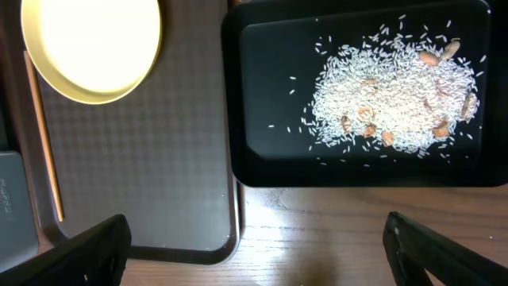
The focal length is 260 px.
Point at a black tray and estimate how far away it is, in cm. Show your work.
Location: (272, 30)
Opposite edges: (226, 93), (501, 93)
Size in pixels = 501 - 226 = 275 px
Physical size ≈ 27.5 cm
Depth = focal length × physical size / size in pixels = 260 × 27.5 / 275 = 26.0 cm
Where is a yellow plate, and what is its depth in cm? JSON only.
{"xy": [92, 38], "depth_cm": 31.7}
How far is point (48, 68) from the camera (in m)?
0.325
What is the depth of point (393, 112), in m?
0.272
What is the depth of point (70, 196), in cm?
36.9
